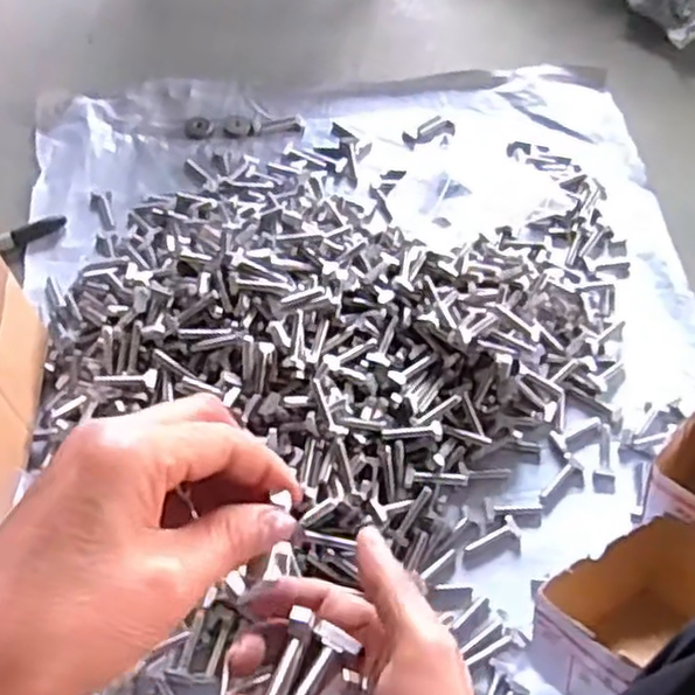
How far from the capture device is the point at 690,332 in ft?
2.777

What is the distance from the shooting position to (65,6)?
3.489ft

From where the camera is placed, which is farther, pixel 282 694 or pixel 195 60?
pixel 195 60

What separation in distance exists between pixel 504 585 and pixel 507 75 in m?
0.650

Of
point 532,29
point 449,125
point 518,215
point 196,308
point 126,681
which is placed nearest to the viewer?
point 126,681

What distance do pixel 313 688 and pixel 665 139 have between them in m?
0.876

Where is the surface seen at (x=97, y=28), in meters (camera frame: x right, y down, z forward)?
(-0.323, -0.414, 1.056)

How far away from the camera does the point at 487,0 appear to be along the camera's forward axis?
1130 mm

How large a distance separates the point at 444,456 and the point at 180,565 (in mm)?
517

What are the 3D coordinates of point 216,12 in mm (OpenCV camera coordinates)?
(-175, -451, 1087)

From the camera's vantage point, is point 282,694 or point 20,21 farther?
point 20,21

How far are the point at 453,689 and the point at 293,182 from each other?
2.255ft

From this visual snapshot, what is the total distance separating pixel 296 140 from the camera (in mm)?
959

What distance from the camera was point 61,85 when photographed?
99.8 centimetres

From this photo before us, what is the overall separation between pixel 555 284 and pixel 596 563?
31.7cm

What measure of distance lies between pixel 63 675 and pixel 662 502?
1.888ft

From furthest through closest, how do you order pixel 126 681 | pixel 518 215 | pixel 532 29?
pixel 532 29 > pixel 518 215 > pixel 126 681

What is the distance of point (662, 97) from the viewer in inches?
40.59

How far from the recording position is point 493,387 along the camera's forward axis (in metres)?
0.757

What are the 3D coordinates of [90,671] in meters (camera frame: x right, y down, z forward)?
(-0.070, 0.088, 0.225)

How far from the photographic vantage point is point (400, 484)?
2.375 feet

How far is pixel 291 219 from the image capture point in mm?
822
